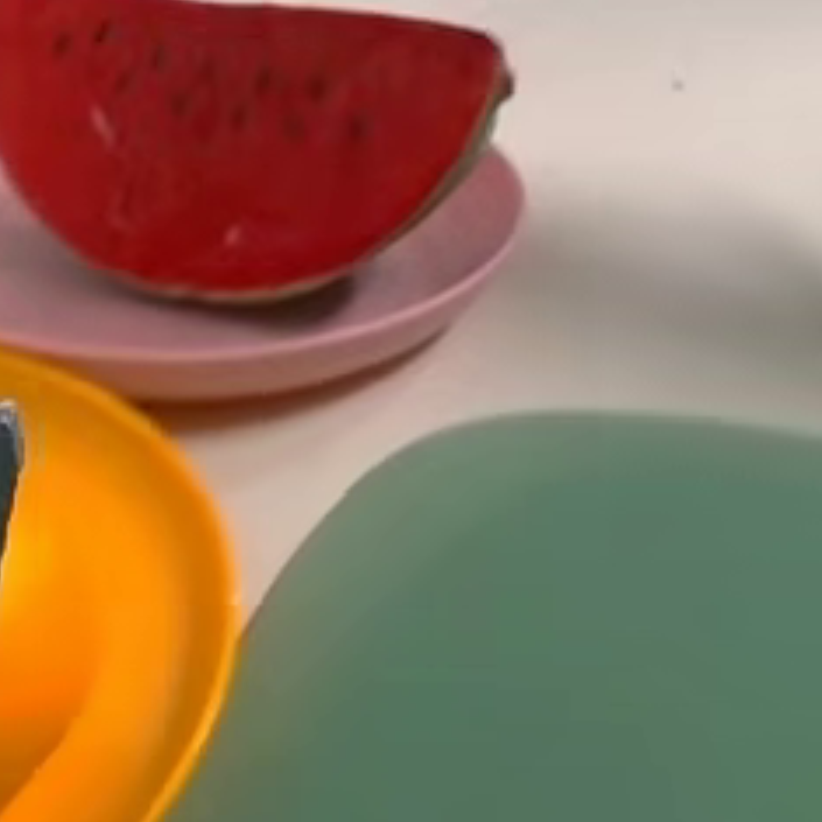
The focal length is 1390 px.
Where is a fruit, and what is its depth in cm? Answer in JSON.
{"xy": [222, 152], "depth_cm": 36.2}
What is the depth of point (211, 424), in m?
0.331
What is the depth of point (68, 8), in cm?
37.1
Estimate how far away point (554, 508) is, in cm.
30.3
